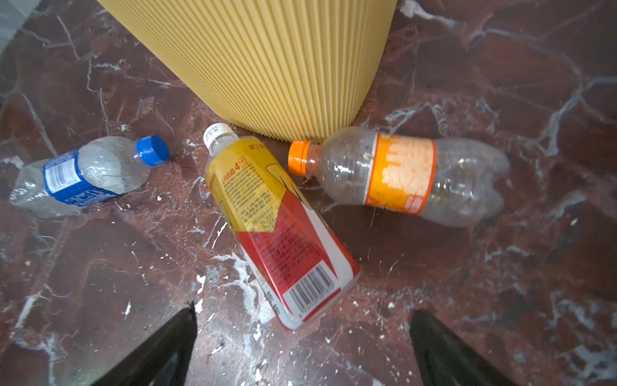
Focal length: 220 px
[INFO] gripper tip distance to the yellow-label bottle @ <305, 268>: 51mm
